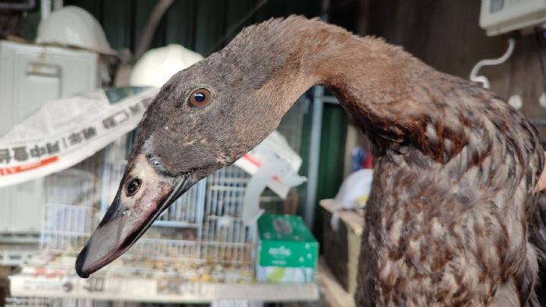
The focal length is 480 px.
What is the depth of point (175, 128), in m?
0.626
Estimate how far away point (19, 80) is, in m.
1.389
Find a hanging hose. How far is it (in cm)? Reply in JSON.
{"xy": [491, 63], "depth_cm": 104.1}
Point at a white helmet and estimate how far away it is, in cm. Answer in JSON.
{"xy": [73, 30], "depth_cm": 138.3}
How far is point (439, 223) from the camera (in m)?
0.644
